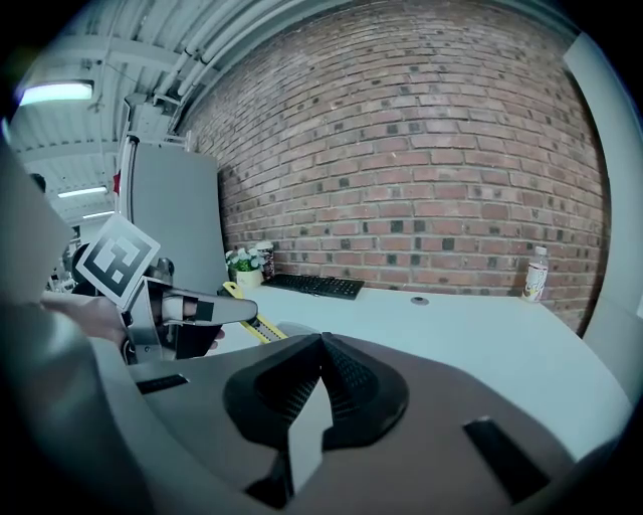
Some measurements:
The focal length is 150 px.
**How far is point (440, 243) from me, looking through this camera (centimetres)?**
Its depth is about 42.8 centimetres.

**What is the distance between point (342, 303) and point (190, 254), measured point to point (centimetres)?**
Around 79.1 centimetres, point to point.

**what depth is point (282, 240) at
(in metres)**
0.703 metres from the camera.

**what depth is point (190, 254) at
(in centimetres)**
Roughly 64.7 centimetres from the viewpoint.

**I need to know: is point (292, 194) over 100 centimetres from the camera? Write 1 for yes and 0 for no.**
0

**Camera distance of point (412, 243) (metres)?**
0.470 metres.

